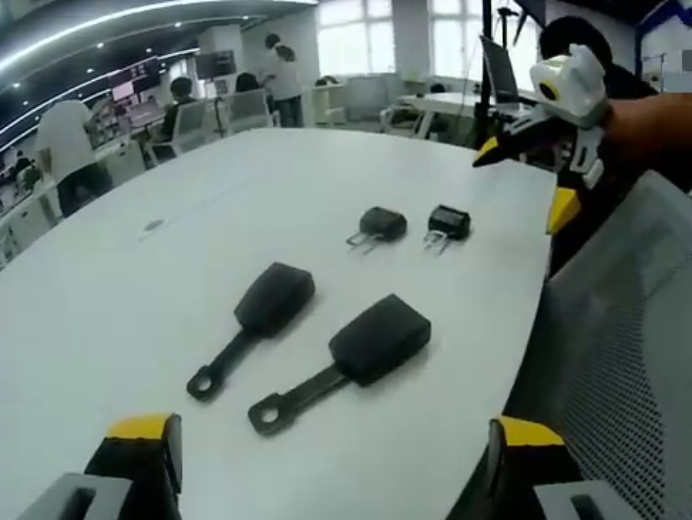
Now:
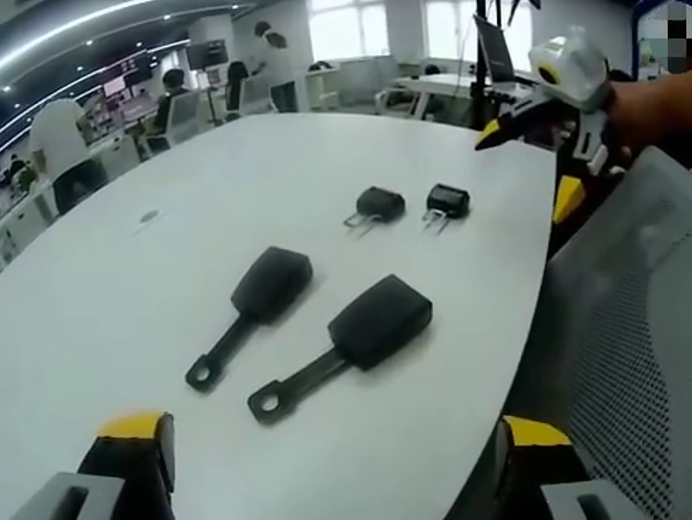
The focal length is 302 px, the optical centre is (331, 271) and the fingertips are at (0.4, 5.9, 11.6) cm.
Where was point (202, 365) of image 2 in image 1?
[204, 375]
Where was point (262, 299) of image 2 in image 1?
[265, 314]
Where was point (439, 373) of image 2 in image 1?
[435, 391]
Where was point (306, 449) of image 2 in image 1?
[305, 460]
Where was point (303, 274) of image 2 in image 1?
[306, 290]
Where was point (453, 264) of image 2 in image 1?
[453, 284]
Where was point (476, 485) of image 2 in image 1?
[470, 498]
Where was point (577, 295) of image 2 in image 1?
[573, 316]
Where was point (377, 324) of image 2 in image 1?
[376, 341]
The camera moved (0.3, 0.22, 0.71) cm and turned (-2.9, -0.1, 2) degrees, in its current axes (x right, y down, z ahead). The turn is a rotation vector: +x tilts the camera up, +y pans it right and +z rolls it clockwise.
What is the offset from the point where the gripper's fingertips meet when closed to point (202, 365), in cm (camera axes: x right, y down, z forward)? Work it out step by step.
Match in image 1: (204, 375)
Lens distortion: too large to triangulate
Depth by eye ≈ 22.6 cm
Right of the camera ≈ -10.7 cm
Down from the camera ≈ 7.7 cm
From the fingertips = (right, down, depth) − fingertips = (-10.7, 7.7, 22.6) − (0.4, 5.9, 11.6) = (-11.1, 1.8, 11.0) cm
If I closed now, would that point be between the fingertips? no
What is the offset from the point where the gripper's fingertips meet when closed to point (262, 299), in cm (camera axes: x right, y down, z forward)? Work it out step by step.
Match in image 1: (265, 314)
Lens distortion: small
With the camera's turn undone = (265, 314) rotated by (2.9, 0.1, -2) degrees = (267, 301)
Shift in x = 267 − 262 = 5 px, too small to triangulate
Depth by eye ≈ 25.7 cm
Right of the camera = (x − centre x) × depth ÷ focal length = (262 − 331) × 25.7 ÷ 302 = -5.9 cm
Down from the camera = (y − centre y) × depth ÷ focal length = (299 − 271) × 25.7 ÷ 302 = 2.4 cm
From the fingertips = (right, down, depth) − fingertips = (-5.9, 2.4, 25.7) − (0.4, 5.9, 11.6) = (-6.3, -3.5, 14.1) cm
If I closed now, would that point be between the fingertips? no
